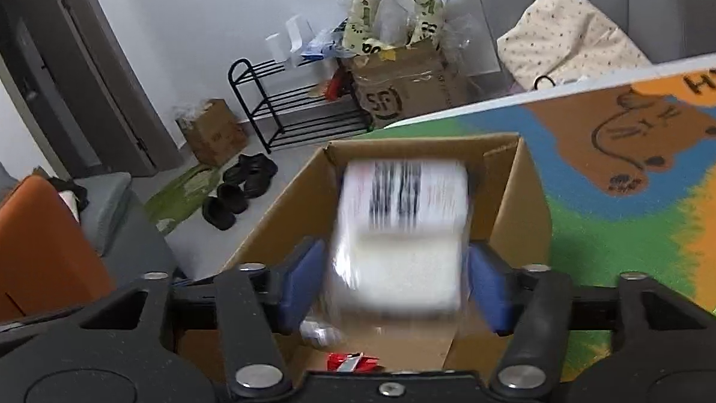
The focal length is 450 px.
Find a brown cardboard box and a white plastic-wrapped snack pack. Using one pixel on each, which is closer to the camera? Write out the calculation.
Brown cardboard box: pixel (214, 135), depth ≈ 241.0 cm
White plastic-wrapped snack pack: pixel (400, 237), depth ≈ 13.8 cm
Compare the depths: 13.8 < 241.0
Closer to the camera: white plastic-wrapped snack pack
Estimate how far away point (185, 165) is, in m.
2.664
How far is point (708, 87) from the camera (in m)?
0.397
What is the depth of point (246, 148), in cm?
251.7
